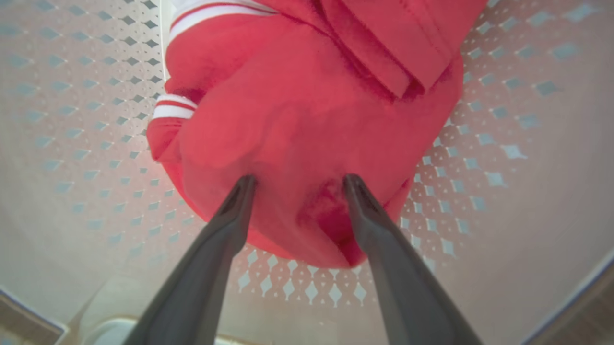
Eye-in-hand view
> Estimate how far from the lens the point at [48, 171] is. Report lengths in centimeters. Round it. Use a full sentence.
The point at [48, 171] is at a depth of 12 centimeters.
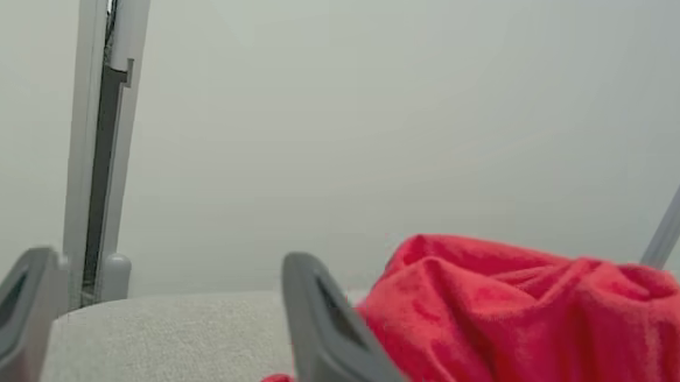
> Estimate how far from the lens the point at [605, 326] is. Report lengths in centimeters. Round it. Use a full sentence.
The point at [605, 326] is at a depth of 24 centimeters.
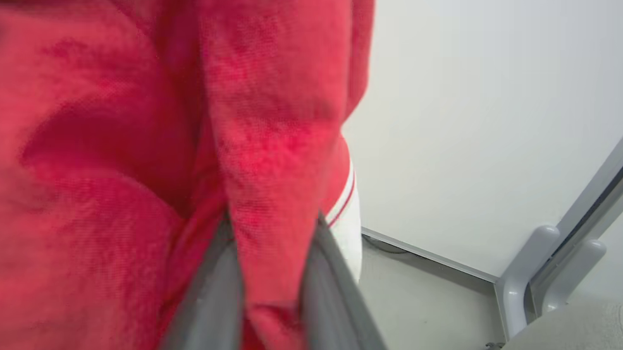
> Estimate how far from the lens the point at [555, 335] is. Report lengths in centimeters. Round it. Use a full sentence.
The point at [555, 335] is at a depth of 38 centimeters.
